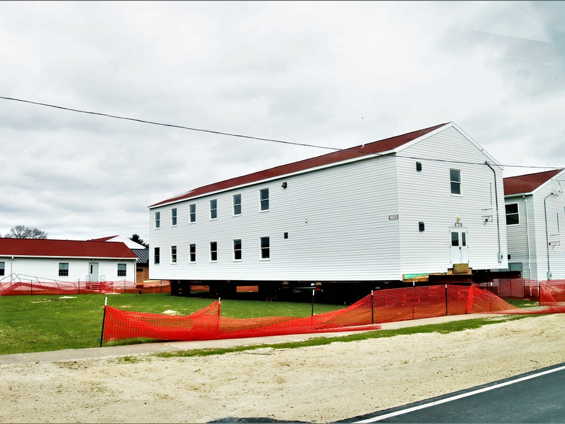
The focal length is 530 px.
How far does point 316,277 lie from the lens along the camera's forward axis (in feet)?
90.8

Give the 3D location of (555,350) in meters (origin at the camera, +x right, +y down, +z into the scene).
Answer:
(6.12, 3.11, 12.00)

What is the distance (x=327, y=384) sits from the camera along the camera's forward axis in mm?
8857

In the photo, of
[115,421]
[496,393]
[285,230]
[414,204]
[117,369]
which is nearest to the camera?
[115,421]

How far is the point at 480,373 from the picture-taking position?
31.4 feet

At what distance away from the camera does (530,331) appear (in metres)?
15.2

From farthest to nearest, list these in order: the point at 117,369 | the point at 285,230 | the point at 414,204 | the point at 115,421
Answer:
the point at 285,230, the point at 414,204, the point at 117,369, the point at 115,421

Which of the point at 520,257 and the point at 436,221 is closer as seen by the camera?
the point at 436,221

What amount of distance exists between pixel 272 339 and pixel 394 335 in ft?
11.0

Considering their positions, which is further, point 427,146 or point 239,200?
point 239,200

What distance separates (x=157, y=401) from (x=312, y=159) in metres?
25.7

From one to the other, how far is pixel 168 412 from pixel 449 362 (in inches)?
240

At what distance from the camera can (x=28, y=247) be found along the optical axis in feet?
160

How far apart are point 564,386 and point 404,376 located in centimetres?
250

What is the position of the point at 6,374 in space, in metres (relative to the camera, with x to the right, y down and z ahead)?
(-4.94, 2.90, 9.60)

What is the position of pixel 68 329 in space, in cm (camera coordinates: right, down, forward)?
(-674, 370, 1686)

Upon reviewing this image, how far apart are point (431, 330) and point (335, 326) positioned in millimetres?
2974

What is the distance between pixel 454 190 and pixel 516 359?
54.6 ft

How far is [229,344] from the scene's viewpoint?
13512 mm

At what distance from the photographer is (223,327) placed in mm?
15693

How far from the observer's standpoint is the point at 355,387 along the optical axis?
28.4 ft

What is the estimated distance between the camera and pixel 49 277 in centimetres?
4822

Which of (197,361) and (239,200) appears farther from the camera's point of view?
(239,200)
